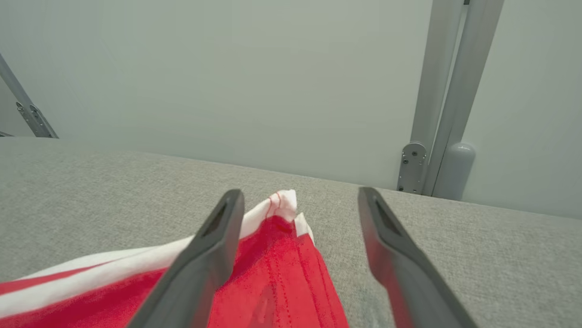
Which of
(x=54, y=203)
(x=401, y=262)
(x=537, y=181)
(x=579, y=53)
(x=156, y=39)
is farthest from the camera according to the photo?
(x=156, y=39)

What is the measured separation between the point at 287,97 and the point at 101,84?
42.6cm

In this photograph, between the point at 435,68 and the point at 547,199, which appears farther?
the point at 547,199

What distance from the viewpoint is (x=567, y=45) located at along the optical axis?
322 mm

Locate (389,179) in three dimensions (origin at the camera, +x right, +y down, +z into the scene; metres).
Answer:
(0.172, 0.027, 0.511)

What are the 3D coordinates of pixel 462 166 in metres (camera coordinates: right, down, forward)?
(0.266, 0.004, 0.453)

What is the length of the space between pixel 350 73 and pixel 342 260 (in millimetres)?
317

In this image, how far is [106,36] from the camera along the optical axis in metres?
0.545

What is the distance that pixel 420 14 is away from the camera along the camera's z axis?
35.7 cm

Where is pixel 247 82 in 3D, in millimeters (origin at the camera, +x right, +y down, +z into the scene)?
(-73, -135, 497)

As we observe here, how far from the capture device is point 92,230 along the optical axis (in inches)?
8.31

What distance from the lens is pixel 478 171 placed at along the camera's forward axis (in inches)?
17.75

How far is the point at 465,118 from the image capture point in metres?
0.412

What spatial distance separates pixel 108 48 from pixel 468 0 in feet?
1.950

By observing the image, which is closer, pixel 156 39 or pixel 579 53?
pixel 579 53

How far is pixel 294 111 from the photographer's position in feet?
1.630

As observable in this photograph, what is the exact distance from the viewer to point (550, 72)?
34.3 centimetres

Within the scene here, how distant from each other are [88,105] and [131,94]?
165mm

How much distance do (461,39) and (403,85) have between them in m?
0.084

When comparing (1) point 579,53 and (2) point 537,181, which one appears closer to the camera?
(1) point 579,53

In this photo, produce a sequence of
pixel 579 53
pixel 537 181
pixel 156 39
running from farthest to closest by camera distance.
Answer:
pixel 156 39, pixel 537 181, pixel 579 53

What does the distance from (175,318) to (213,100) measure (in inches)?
20.45

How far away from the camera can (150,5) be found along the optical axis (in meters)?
0.475
